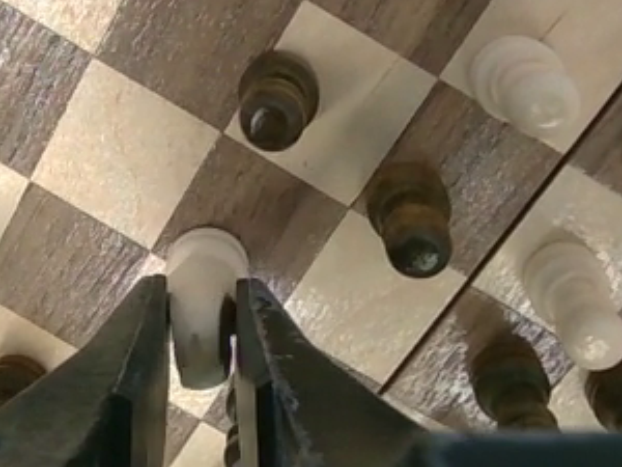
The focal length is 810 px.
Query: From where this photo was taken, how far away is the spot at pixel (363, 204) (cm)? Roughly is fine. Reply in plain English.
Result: The camera is 17 cm from the spot at pixel (363, 204).
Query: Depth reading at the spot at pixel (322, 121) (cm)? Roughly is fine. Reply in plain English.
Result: Roughly 16 cm.
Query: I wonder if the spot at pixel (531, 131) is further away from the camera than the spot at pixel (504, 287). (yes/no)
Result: no
